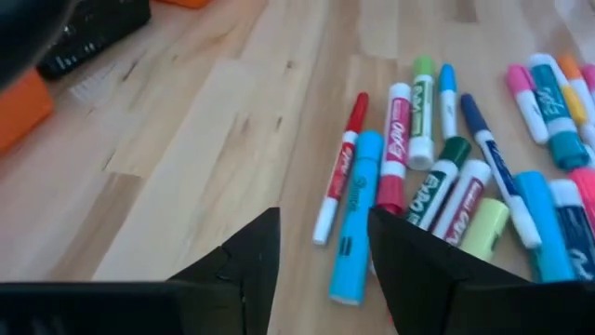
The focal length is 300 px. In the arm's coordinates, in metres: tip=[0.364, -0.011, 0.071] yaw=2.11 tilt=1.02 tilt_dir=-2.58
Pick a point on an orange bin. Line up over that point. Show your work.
Orange bin: pixel (25, 99)
Going straight down, the gripper lands at: (324, 291)
Error right in the image ~ -0.227 m
Error up in the image ~ 0.136 m
Image right, in the arm's axes = (cos(yaw), sin(yaw)) = (cos(2.11), sin(2.11)) = (-0.513, 0.858)
Image up, in the arm's axes = (-sin(yaw), cos(yaw)) = (-0.858, -0.513)
Move = error right * image right + error up * image up = -0.227 * (-0.513, 0.858) + 0.136 * (-0.858, -0.513) = (0.000, -0.265) m
Target = tip + move = (0.364, -0.011) + (0.000, -0.265) = (0.364, -0.276) m
Length of the move = sqrt(0.000**2 + (-0.265)**2) = 0.265 m
Lined up already (within 0.02 m)? 0.265 >= 0.02, so no
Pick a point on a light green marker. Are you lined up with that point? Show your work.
Light green marker: pixel (420, 159)
Going straight down, the gripper lands at: (324, 291)
Error right in the image ~ 0.071 m
Error up in the image ~ 0.082 m
Image right, in the arm's axes = (cos(yaw), sin(yaw)) = (cos(2.11), sin(2.11)) = (-0.513, 0.858)
Image up, in the arm's axes = (-sin(yaw), cos(yaw)) = (-0.858, -0.513)
Move = error right * image right + error up * image up = 0.071 * (-0.513, 0.858) + 0.082 * (-0.858, -0.513) = (-0.107, 0.019) m
Target = tip + move = (0.364, -0.011) + (-0.107, 0.019) = (0.257, 0.008) m
Length of the move = sqrt((-0.107)**2 + 0.019**2) = 0.109 m
Lined up (within 0.02 m)? 0.109 >= 0.02, so no
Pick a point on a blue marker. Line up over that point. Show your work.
Blue marker: pixel (523, 222)
Going straight down, the gripper lands at: (324, 291)
Error right in the image ~ 0.119 m
Error up in the image ~ 0.032 m
Image right, in the arm's axes = (cos(yaw), sin(yaw)) = (cos(2.11), sin(2.11)) = (-0.513, 0.858)
Image up, in the arm's axes = (-sin(yaw), cos(yaw)) = (-0.858, -0.513)
Move = error right * image right + error up * image up = 0.119 * (-0.513, 0.858) + 0.032 * (-0.858, -0.513) = (-0.089, 0.086) m
Target = tip + move = (0.364, -0.011) + (-0.089, 0.086) = (0.275, 0.075) m
Length of the move = sqrt((-0.089)**2 + 0.086**2) = 0.124 m
Lined up already (within 0.02 m)? 0.124 >= 0.02, so no
